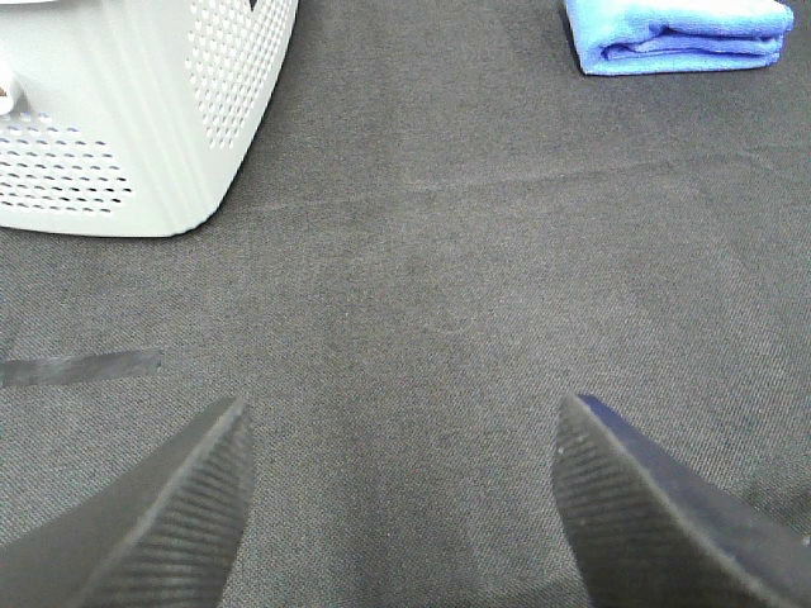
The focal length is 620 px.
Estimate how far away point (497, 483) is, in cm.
34.1
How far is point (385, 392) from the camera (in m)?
0.367
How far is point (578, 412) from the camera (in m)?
0.108
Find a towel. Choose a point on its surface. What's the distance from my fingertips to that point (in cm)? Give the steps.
Where the fingertips would meet: at (402, 440), depth ~ 12.1 cm
Towel: at (624, 37), depth ~ 48.2 cm
Forward = object depth - fingertip depth = 48.2 - 12.1 = 36.1 cm
Right of the fingertips ~ 16.9 cm
Down from the fingertips ~ -21.5 cm
Distance = sqrt(forward**2 + right**2 + down**2) = sqrt(36.1**2 + 16.9**2 + (-21.5)**2) = 45.3 cm
